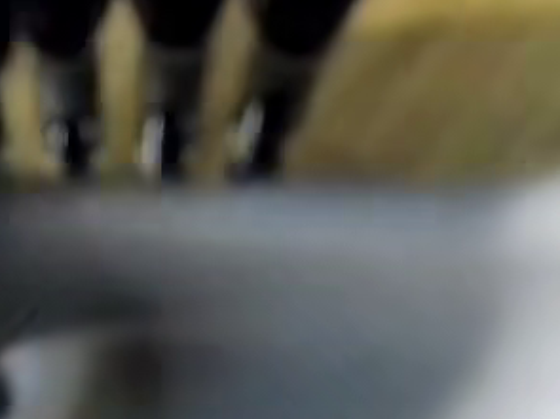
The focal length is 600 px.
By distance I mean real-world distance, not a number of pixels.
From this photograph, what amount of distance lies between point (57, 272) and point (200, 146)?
0.205ft

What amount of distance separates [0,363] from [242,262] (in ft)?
0.239

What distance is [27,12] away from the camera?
3.21 inches

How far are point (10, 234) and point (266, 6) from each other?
72 mm

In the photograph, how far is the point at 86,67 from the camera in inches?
4.76

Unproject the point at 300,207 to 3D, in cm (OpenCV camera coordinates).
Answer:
(0.4, 0.0, 14.2)

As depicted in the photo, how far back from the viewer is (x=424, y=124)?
0.217 meters

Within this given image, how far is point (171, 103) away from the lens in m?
0.163

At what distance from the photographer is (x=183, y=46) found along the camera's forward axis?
119 millimetres

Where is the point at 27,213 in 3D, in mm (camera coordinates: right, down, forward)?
(-55, 0, 124)

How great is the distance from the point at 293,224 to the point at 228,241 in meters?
0.015

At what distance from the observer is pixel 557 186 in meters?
0.147

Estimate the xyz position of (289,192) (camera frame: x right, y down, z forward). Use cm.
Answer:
(0.2, -0.4, 14.4)

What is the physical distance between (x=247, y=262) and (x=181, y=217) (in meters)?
0.023

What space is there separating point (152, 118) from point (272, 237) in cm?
5.5

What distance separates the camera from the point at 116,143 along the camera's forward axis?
0.188 meters

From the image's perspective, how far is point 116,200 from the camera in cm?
13.0

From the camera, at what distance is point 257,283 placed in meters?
0.155
